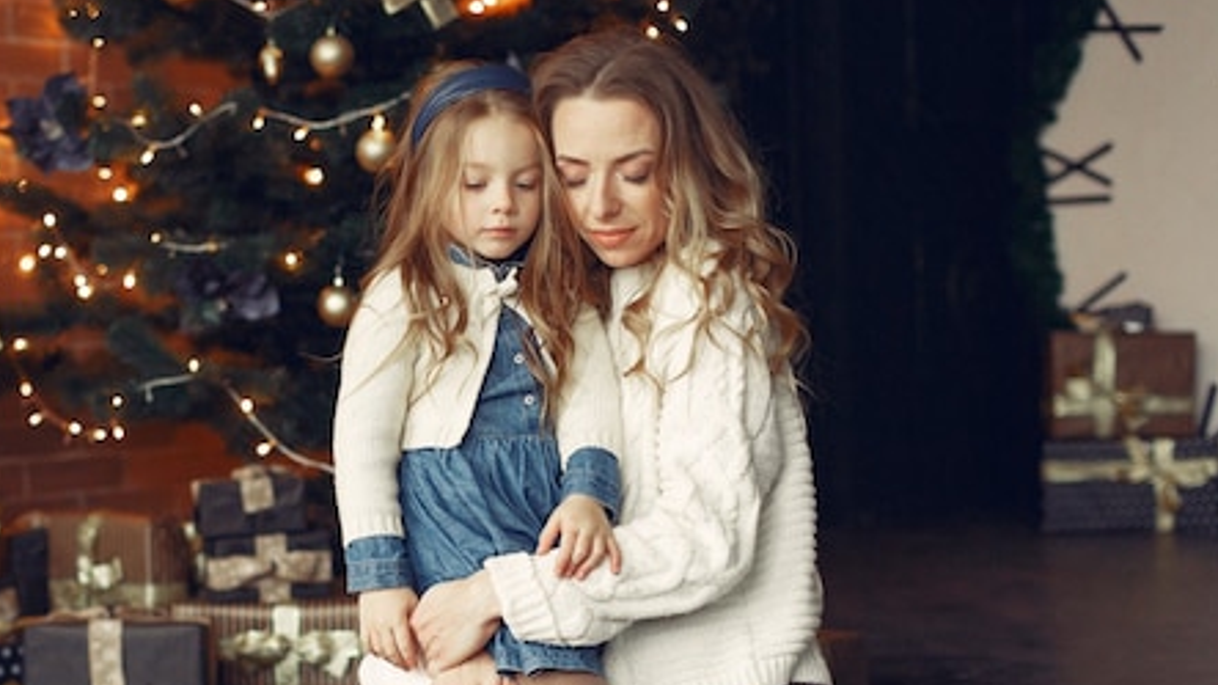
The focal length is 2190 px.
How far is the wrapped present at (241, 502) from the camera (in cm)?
448.8
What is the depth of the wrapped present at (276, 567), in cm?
448.8
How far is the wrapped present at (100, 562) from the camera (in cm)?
464.5
